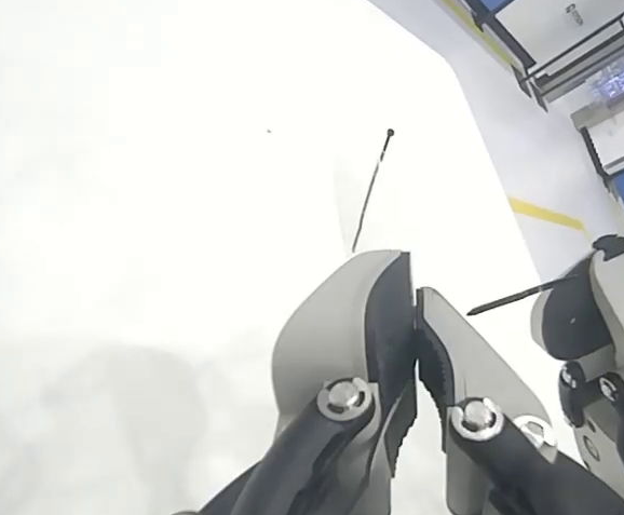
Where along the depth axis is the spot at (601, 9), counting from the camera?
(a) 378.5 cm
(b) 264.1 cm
b
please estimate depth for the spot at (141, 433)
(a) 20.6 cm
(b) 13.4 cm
a
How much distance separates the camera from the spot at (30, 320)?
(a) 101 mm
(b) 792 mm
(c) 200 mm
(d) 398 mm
c
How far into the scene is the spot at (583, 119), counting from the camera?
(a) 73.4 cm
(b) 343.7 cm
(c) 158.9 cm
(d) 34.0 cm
b
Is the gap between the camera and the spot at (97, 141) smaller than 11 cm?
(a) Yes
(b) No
b
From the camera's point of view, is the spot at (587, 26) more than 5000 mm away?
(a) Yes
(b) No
b
